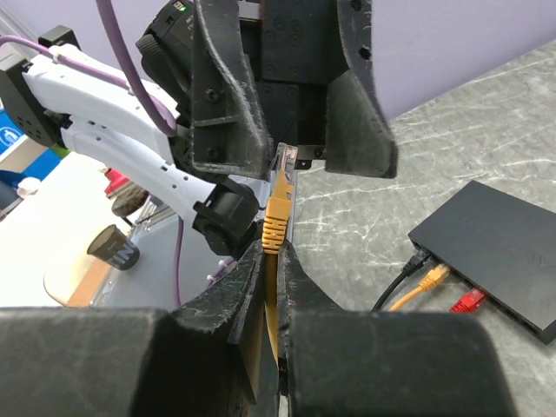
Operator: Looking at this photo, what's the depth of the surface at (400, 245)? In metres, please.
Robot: 0.417
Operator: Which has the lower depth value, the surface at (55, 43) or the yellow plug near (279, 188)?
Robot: yellow plug near (279, 188)
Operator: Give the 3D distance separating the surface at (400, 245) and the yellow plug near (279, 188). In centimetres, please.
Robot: 32.3
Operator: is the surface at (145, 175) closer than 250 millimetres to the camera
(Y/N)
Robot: N
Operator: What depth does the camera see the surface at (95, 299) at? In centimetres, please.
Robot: 82.4
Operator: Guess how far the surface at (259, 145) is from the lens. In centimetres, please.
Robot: 12.1
